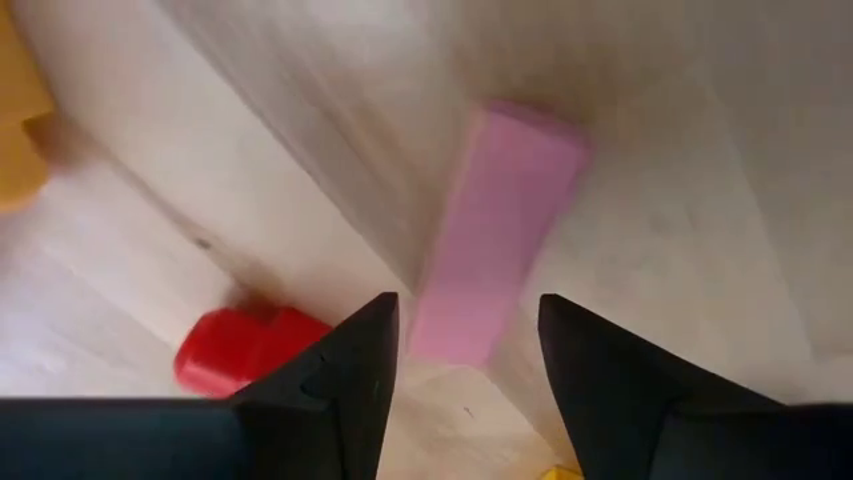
From the wrist camera, does the red brick show up left or right of the gripper? Answer: left
Distance and direction, both horizontal and vertical, from the gripper's aim to the long pink bar? Answer: right 0.7 centimetres / up 2.0 centimetres
If we only count the gripper's forward direction, how far is the long pink bar from the fingertips? Answer: 1.0 centimetres
distance camera the red brick Answer: 12.9 centimetres
My camera shows the red brick; should I move up or down in this frame to point straight at it? Answer: down
